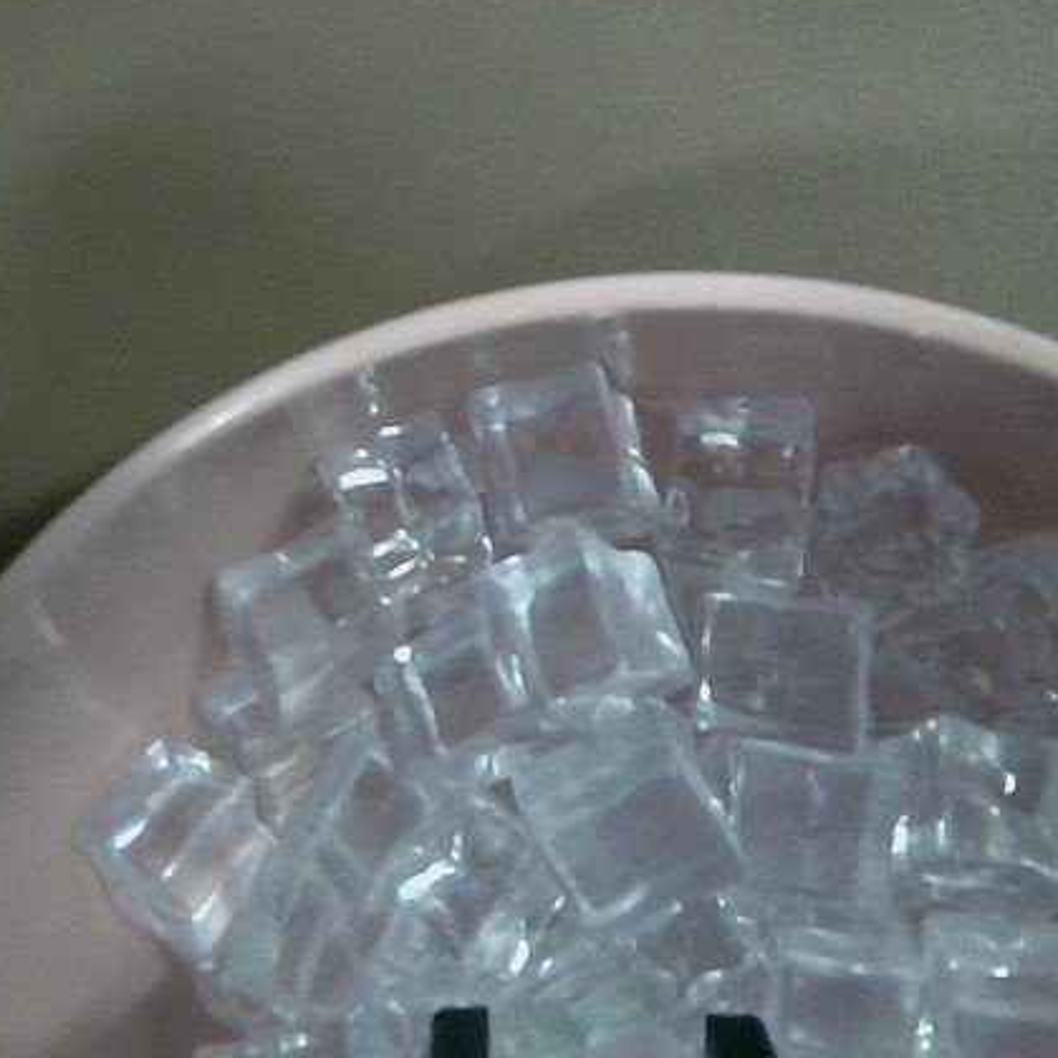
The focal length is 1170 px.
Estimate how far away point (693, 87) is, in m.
0.21
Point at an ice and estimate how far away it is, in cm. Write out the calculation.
Location: (559, 440)
Opposite edges: (487, 473), (640, 443)
Size in pixels = sqrt((640 - 487)^2 + (473 - 443)^2) = 156 px
Actual size ≈ 2.3 cm
Depth = focal length * actual size / size in pixels = 1170 * 2.3 / 156 = 17.2 cm
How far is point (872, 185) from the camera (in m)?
0.21
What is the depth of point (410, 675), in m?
0.17
